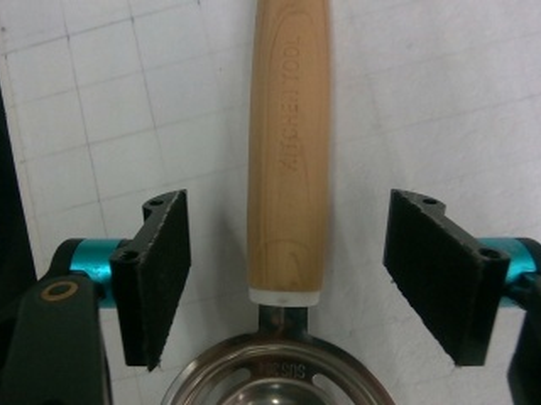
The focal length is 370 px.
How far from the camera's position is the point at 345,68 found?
0.120 meters

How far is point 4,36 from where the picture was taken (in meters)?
0.122

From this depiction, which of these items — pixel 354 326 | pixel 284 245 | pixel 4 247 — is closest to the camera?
pixel 284 245

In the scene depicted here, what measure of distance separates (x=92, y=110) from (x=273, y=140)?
0.221 feet

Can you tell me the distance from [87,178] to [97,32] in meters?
0.050

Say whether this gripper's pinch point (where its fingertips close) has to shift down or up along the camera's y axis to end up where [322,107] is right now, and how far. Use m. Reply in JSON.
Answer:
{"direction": "up", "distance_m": 0.032}

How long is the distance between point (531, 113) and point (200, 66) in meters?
0.106

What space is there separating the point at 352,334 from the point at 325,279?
0.062ft

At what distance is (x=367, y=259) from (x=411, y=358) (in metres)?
0.033

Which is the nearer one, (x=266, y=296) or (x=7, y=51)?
(x=266, y=296)

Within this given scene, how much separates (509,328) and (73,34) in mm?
165

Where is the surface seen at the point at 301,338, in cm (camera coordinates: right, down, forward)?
(0.8, 3.4, 9.3)

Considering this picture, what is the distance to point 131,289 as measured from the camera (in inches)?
2.50

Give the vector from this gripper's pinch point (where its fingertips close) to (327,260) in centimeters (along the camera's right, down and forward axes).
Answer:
(1.5, 1.2, 0.5)

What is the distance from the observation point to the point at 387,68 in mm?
119

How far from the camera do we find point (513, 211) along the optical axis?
0.382ft

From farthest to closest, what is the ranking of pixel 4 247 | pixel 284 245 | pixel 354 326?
pixel 4 247, pixel 354 326, pixel 284 245

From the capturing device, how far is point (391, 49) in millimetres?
119

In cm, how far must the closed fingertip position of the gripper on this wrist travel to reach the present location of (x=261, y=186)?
2.0

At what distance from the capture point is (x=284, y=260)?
9.5cm

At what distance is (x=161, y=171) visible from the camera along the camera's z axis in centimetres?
12.0

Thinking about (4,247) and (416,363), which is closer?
(416,363)

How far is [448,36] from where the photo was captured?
0.119m

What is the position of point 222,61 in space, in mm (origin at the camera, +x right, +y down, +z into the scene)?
(-16, -47, 121)

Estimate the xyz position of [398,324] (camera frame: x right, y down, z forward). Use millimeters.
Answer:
(39, 38, 116)

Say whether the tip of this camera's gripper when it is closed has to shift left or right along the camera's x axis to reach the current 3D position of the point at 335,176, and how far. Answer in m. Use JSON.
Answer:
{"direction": "right", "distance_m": 0.018}
